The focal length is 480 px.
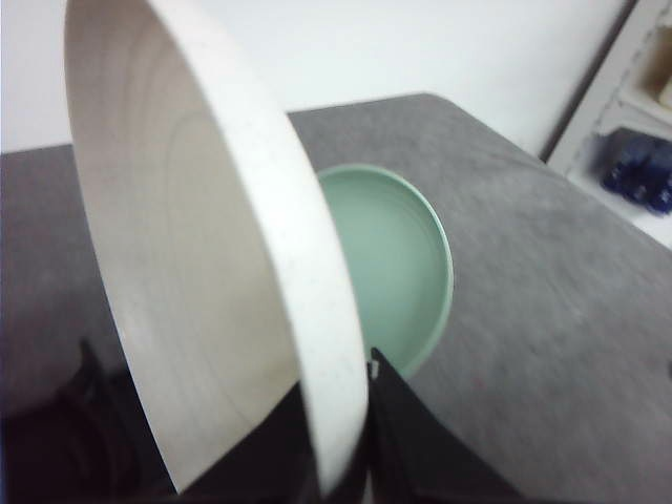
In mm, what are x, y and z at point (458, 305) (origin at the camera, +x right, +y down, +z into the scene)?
(130, 64, 571)

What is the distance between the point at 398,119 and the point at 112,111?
775 mm

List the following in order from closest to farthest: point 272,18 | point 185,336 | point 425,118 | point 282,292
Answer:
point 282,292, point 185,336, point 272,18, point 425,118

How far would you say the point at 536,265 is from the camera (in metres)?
0.663

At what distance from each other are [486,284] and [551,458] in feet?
0.732

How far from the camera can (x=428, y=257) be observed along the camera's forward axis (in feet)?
1.178

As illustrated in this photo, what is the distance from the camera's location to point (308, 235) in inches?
3.00

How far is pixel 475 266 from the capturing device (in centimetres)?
63.2

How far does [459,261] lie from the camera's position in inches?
24.97

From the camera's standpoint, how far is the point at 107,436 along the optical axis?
34.8cm

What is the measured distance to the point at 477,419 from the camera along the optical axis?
0.460 m

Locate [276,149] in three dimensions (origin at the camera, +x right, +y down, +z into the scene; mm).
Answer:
(-12, -16, 77)

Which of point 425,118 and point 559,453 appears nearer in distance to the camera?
point 559,453

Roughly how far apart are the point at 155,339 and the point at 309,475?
17.5 cm

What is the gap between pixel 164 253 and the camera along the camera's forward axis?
0.205 metres

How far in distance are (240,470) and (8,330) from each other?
45.2cm

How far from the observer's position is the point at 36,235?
505 mm

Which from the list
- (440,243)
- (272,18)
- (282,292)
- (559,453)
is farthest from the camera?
(272,18)

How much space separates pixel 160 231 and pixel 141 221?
1.3 cm

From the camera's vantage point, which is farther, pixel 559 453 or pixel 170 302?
pixel 559 453

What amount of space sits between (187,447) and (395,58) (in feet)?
2.737

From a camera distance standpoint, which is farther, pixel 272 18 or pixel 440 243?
pixel 272 18

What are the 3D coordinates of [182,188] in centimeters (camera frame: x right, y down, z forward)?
(-5.9, -2.2, 16.8)
